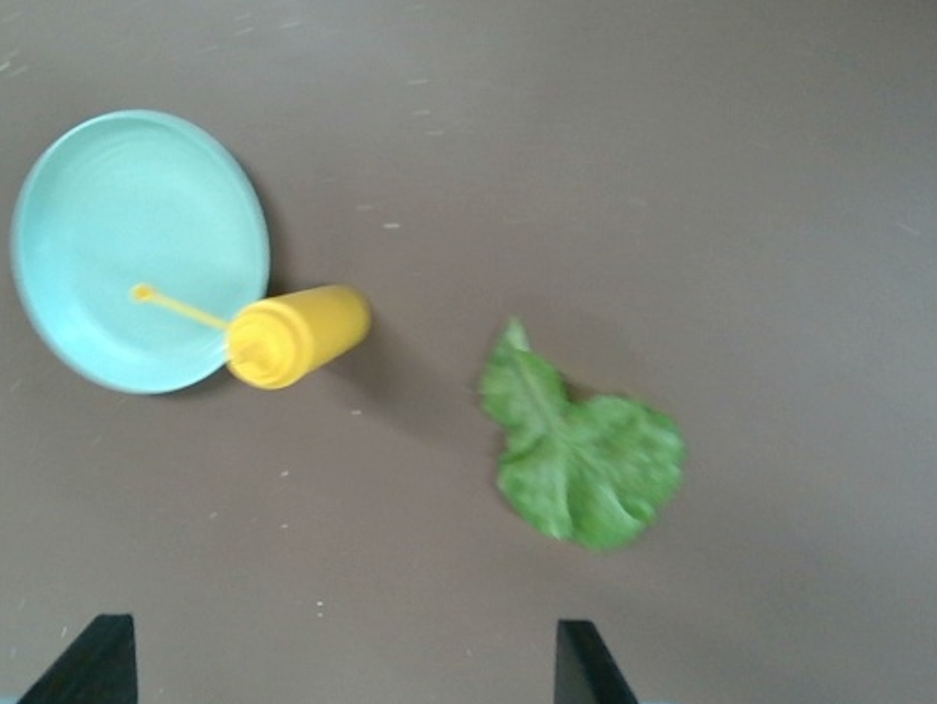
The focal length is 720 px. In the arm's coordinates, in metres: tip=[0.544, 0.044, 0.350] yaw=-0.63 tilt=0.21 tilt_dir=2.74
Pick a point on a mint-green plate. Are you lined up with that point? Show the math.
Mint-green plate: at (138, 199)
Going straight down, the gripper lands at: (479, 380)
Gap right in the picture ≈ -0.250 m
Gap up in the picture ≈ 0.129 m
Picture right, in the arm's axes = (cos(yaw), sin(yaw)) = (cos(-0.63), sin(-0.63)) = (0.808, -0.589)
Picture up, in the arm's axes = (-sin(yaw), cos(yaw)) = (0.589, 0.808)
Move = gap right × picture right + gap up × picture up = -0.250 × (0.808, -0.589) + 0.129 × (0.589, 0.808) = (-0.126, 0.251) m
Goal = tip + move = (0.544, 0.044) + (-0.126, 0.251) = (0.418, 0.295) m
Distance to move = √((-0.126)² + 0.251²) = 0.281 m
Lined up (within 0.02 m)? 0.281 ≥ 0.02, so no
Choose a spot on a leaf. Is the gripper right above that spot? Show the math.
Leaf: at (587, 469)
Going straight down, the gripper lands at: (479, 380)
Gap right in the picture ≈ 0.075 m
Gap up in the picture ≈ -0.059 m
Picture right, in the arm's axes = (cos(yaw), sin(yaw)) = (cos(-0.63), sin(-0.63)) = (0.808, -0.589)
Picture up, in the arm's axes = (-sin(yaw), cos(yaw)) = (0.589, 0.808)
Move = gap right × picture right + gap up × picture up = 0.075 × (0.808, -0.589) + (-0.059) × (0.589, 0.808) = (0.026, -0.092) m
Goal = tip + move = (0.544, 0.044) + (0.026, -0.092) = (0.570, -0.048) m
Distance to move = √(0.026² + (-0.092)²) = 0.096 m
Lined up (within 0.02 m)? 0.096 ≥ 0.02, so no
